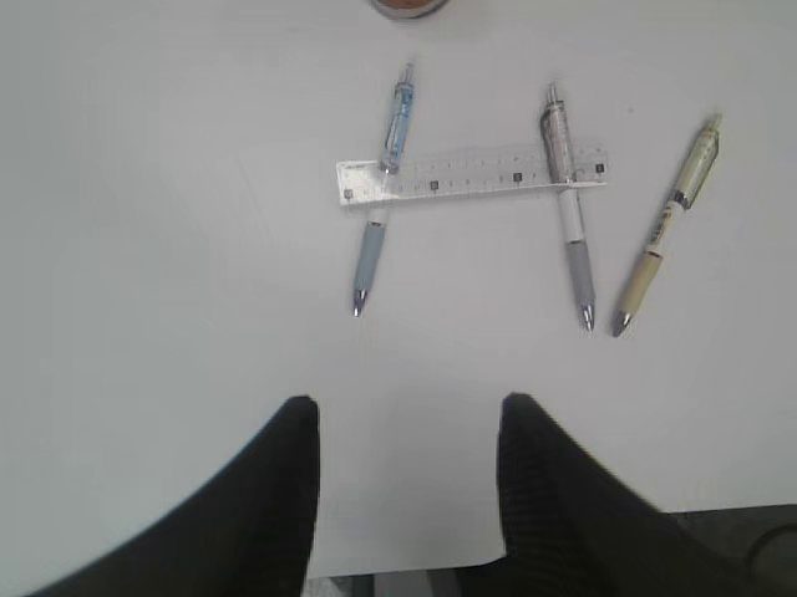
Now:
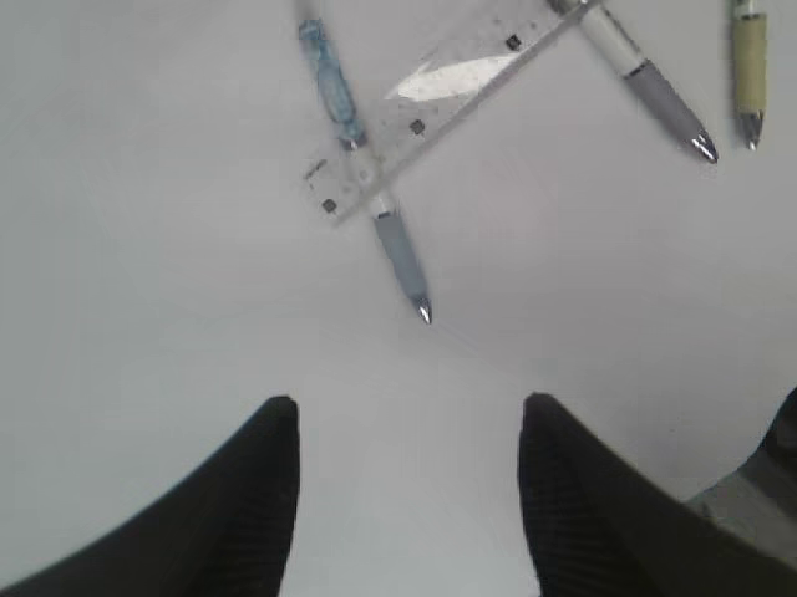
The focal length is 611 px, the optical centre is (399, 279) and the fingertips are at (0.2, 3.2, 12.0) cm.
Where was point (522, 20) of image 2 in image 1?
[529, 168]
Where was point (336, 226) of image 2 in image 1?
[343, 210]
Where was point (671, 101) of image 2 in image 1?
[585, 274]
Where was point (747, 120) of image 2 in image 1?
[619, 317]
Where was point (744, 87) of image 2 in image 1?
[628, 295]
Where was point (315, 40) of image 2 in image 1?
[406, 96]
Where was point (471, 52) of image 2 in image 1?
[491, 165]
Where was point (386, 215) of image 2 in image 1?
[377, 225]
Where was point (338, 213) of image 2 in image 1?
[350, 202]
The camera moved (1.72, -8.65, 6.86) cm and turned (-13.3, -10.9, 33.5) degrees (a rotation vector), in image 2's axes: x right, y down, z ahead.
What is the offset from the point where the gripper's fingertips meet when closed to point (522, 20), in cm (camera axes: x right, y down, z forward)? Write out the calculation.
Match in image 1: (529, 168)
Lens distortion: small
Corrected for the turn = (529, 168) rotated by (13.3, 10.9, -33.5) degrees = (527, -89)
Shift in y = -89 − 20 = -109 px
Pixels from centre = -89 − 279 = -368 px
Depth = (focal length × move down − pixels from centre × move ahead) / shift = (611 × (-8.65) − (-368) × 6.86) / (-109) = (-5285.15 − (-2524.48)) / (-109) = -2760.67 / (-109) = 25.3 cm
Right of the camera = (x − centre x) × depth / focal length = (522 − 399) × 25.3 / 611 = 5.1 cm
Down from the camera = (y − centre y) × depth / focal length = (20 − 279) × 25.3 / 611 = -10.7 cm
From the fingertips = (right, down, depth) − fingertips = (5.1, -10.7, 25.3) − (0.2, 3.2, 12.0) = (4.9, -13.9, 13.3) cm
Between the fingers? no
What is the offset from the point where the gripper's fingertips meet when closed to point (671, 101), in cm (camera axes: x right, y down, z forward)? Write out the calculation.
Match in image 1: (585, 274)
Lens distortion: small
Corrected for the turn = (585, 274) rotated by (13.3, 10.9, -33.5) degrees = (646, -23)
Shift in y = -23 − 101 = -124 px
Pixels from centre = -23 − 279 = -302 px
Depth = (focal length × move down − pixels from centre × move ahead) / shift = (611 × (-8.65) − (-302) × 6.86) / (-124) = (-5285.15 − (-2071.72)) / (-124) = -3213.43 / (-124) = 25.9 cm
Right of the camera ≈ 11.4 cm
Down from the camera ≈ -7.5 cm
From the fingertips = (right, down, depth) − fingertips = (11.4, -7.5, 25.9) − (0.2, 3.2, 12.0) = (11.2, -10.7, 13.9) cm
Between the fingers? no
